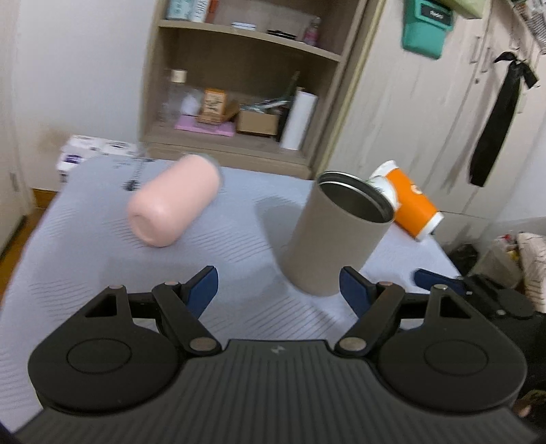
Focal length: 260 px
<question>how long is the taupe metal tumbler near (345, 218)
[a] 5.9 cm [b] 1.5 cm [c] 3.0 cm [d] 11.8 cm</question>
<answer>d</answer>
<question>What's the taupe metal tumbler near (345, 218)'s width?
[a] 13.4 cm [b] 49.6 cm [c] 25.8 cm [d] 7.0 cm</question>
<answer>d</answer>
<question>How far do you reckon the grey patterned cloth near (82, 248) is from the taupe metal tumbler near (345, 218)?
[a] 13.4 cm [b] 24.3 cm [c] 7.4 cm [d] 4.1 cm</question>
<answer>b</answer>
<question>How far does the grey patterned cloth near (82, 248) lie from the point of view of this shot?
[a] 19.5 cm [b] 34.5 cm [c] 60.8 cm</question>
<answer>a</answer>
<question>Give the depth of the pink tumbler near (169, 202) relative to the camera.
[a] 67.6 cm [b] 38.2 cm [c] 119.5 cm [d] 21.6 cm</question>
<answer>d</answer>
